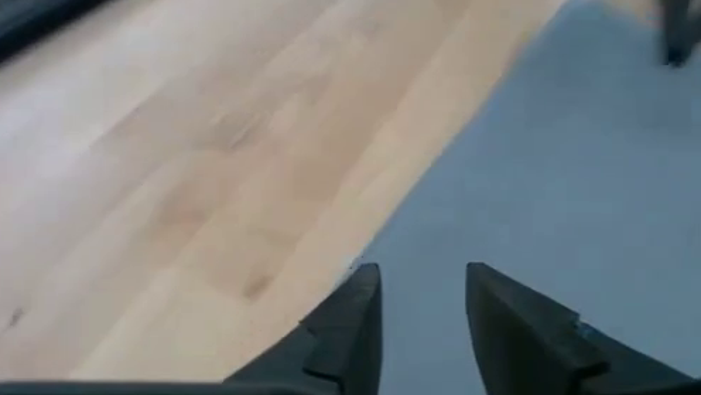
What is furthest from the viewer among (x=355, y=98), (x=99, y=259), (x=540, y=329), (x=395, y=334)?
(x=355, y=98)

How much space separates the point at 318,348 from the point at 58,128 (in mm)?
280

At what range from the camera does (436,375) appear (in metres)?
0.175

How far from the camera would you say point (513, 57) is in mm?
312

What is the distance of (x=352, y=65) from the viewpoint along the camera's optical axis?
0.312m

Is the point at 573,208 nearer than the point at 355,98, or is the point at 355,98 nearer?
the point at 573,208

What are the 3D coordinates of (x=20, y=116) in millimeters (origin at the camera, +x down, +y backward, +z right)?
(-49, -290, -200)

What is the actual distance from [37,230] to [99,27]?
0.192 metres

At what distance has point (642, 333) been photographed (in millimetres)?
181

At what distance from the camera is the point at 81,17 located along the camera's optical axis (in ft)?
1.205

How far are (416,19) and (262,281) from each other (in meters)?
0.241

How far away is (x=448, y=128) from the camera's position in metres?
0.267

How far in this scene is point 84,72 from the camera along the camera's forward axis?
31.8 centimetres

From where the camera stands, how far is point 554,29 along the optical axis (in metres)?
0.333

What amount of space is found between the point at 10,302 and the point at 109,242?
45 millimetres

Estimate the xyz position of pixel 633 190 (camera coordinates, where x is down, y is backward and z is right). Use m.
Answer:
(-0.004, -0.230, 0.148)

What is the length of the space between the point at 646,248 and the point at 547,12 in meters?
0.221

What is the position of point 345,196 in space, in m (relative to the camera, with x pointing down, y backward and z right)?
(-0.001, -0.237, -0.002)

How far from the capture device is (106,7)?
37.6 cm

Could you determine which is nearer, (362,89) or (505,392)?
(505,392)

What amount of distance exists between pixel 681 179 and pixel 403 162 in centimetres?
15.0

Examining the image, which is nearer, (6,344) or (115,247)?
(6,344)

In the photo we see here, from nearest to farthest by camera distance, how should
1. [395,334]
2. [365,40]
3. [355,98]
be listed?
[395,334] < [355,98] < [365,40]
